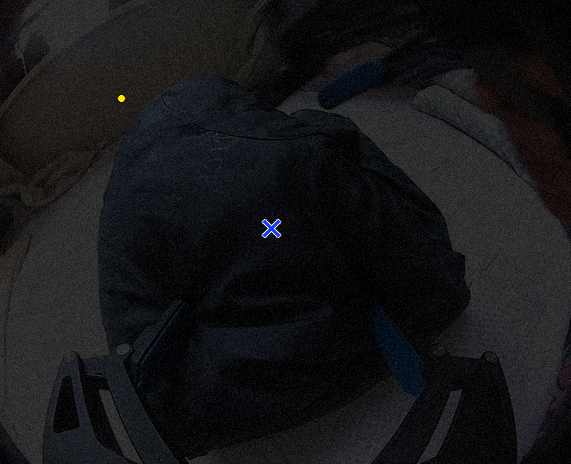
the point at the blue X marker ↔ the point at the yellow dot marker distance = 89.3cm
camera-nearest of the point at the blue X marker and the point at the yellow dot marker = the point at the blue X marker
